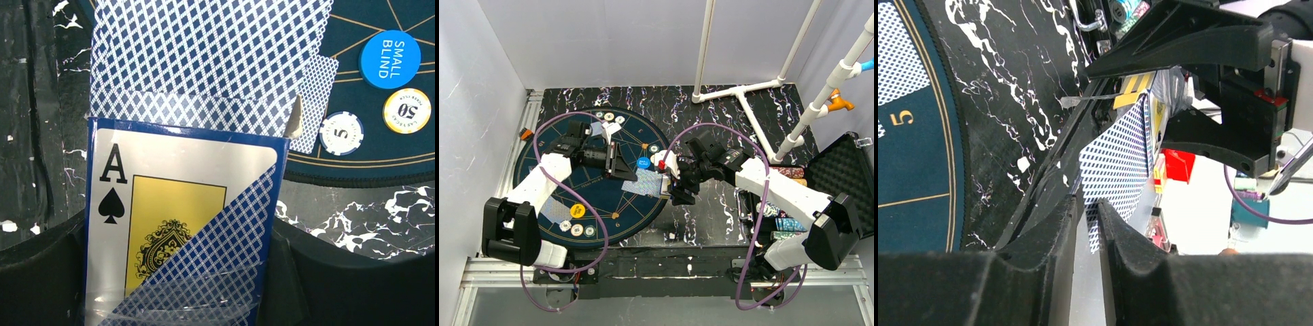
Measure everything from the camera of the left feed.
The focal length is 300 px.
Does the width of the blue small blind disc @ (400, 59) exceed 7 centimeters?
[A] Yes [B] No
B

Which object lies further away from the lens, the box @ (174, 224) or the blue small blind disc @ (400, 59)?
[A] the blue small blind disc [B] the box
A

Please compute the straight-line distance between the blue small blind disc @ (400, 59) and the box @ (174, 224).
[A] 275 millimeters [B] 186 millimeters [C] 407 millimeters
A

